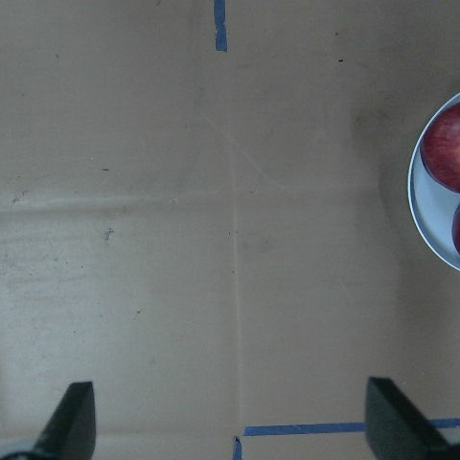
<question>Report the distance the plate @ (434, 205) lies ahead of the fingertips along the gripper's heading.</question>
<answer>About 25.1 cm</answer>
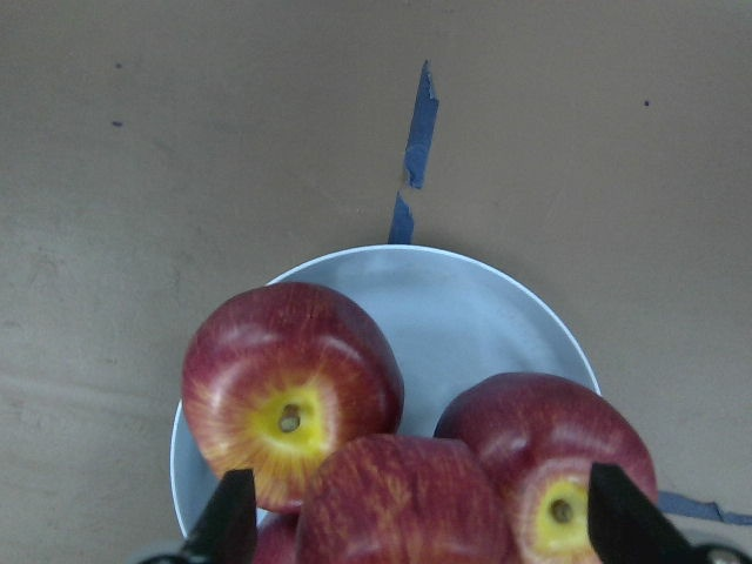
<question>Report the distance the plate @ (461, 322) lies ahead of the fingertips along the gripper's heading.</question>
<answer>About 7.9 cm</answer>
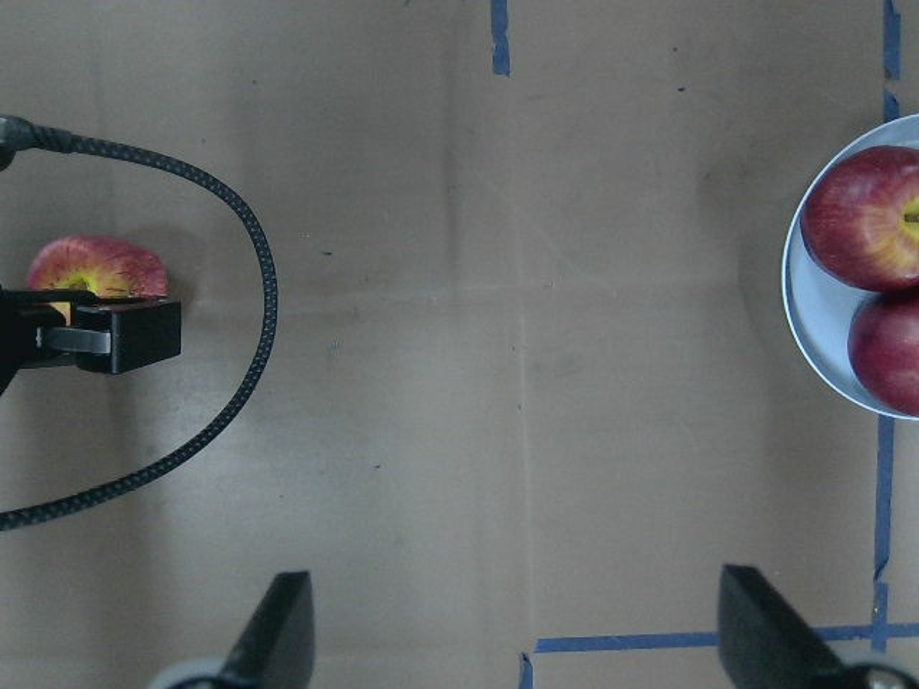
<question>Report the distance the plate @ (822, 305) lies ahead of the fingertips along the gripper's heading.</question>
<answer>About 25.0 cm</answer>
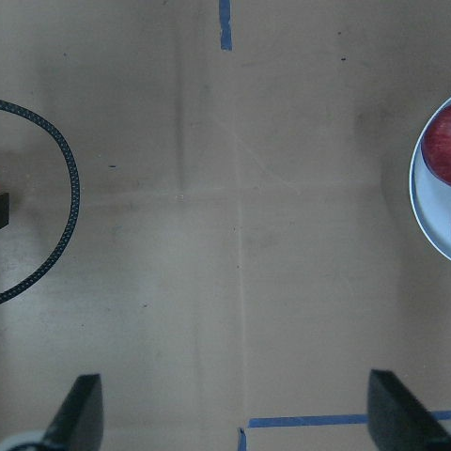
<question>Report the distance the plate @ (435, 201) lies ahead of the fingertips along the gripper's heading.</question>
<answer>About 25.1 cm</answer>
